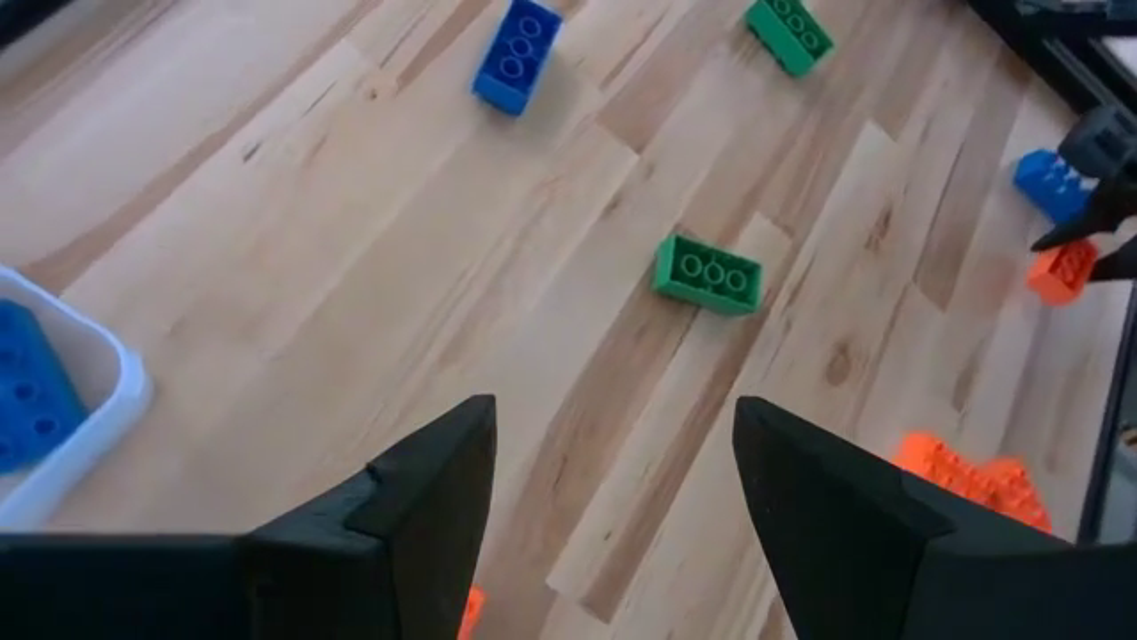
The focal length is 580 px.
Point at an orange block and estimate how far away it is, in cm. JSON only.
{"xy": [1063, 265], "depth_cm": 45.3}
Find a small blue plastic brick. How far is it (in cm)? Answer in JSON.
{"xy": [519, 52], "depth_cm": 34.3}
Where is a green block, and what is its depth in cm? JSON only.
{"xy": [704, 276], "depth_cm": 35.1}
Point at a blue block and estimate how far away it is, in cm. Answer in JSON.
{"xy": [41, 408], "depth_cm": 22.9}
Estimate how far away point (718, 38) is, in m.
0.425
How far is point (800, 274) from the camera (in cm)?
40.6
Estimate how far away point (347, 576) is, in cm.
4.9
